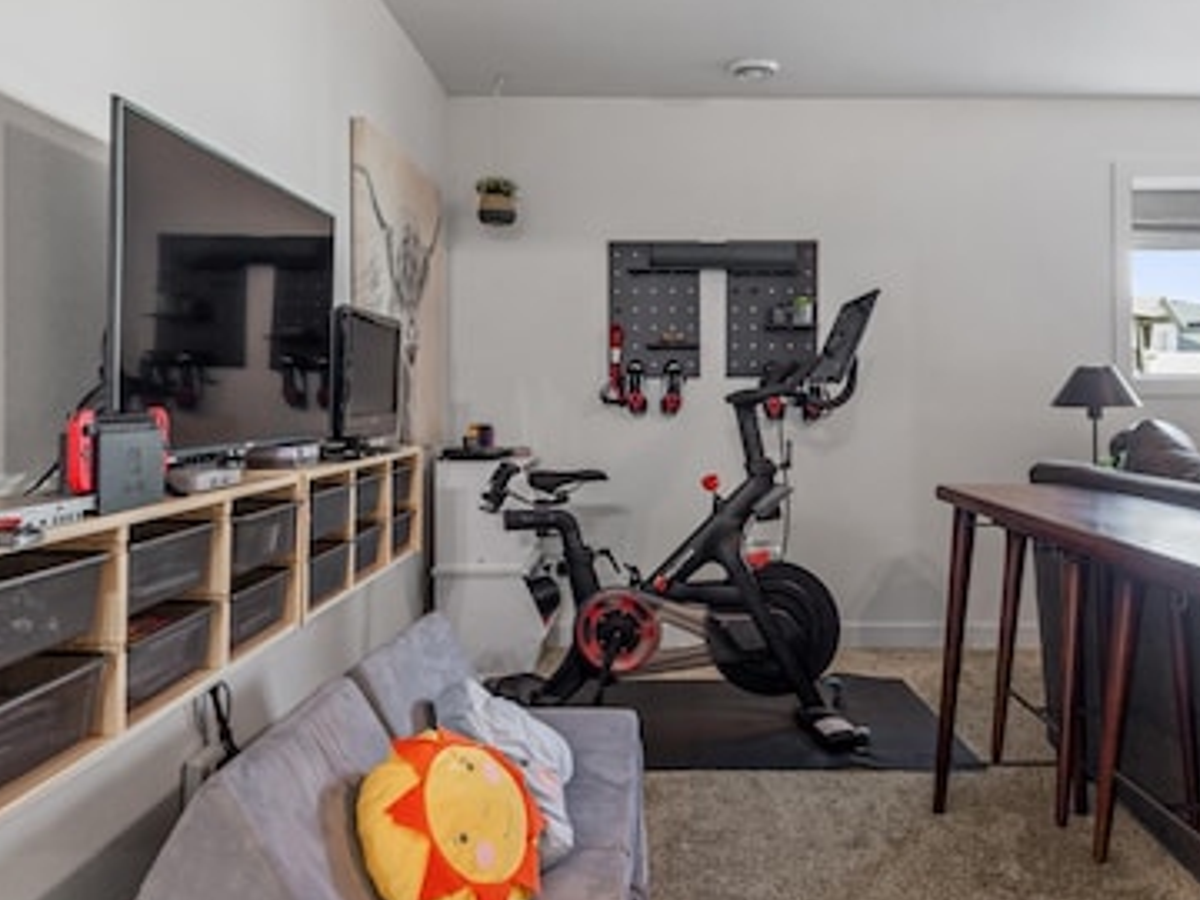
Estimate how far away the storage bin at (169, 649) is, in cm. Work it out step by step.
Opposite edges: (208, 604), (128, 707)
Actual span ≈ 17.5 cm
Apparent span = √((208 - 128)² + (707 - 604)²) = 130 px
Focal length ≈ 1010 px
Depth = focal length × actual span / apparent span = 1010 × 17.5 / 130 = 136.0 cm
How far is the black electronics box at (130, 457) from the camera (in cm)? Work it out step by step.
Opposite edges: (128, 413), (128, 510)
Actual span ≈ 11.5 cm
Apparent span = 510 - 413 = 97 px
Depth = focal length × actual span / apparent span = 1010 × 11.5 / 97 = 119.7 cm
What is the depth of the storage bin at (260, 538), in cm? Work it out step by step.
Opposite edges: (244, 502), (243, 576)
Actual span ≈ 12.0 cm
Apparent span = √((244 - 243)² + (576 - 502)²) = 74 px
Depth = focal length × actual span / apparent span = 1010 × 12.0 / 74 = 163.8 cm
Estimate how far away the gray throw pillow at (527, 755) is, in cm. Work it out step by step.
Opposite edges: (448, 684), (570, 852)
Actual span ≈ 38.1 cm
Apparent span = √((570 - 448)² + (852 - 684)²) = 208 px
Depth = focal length × actual span / apparent span = 1010 × 38.1 / 208 = 185.0 cm
